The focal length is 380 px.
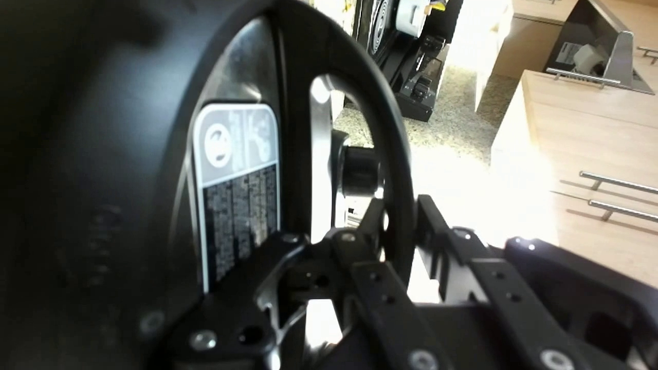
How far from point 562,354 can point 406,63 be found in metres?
1.717

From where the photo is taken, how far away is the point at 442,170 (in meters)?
1.255

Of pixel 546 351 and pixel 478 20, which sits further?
pixel 478 20

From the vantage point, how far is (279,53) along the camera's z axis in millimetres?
124

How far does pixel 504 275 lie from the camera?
99mm

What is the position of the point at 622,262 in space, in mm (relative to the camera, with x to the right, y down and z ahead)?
(447, 118, 582)

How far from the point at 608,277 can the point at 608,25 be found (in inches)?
61.31

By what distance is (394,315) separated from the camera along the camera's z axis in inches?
3.26

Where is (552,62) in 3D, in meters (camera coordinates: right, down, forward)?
(1.055, -0.589, 1.805)

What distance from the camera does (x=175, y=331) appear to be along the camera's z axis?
0.085 metres

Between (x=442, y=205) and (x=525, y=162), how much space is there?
276 millimetres

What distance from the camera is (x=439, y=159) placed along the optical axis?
1.303 m

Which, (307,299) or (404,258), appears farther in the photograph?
(404,258)

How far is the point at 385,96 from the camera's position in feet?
0.432

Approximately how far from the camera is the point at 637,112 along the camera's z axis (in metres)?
1.006

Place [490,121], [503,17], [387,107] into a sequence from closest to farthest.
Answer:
[387,107] → [490,121] → [503,17]

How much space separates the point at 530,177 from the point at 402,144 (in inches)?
31.99

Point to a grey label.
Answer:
(239, 174)
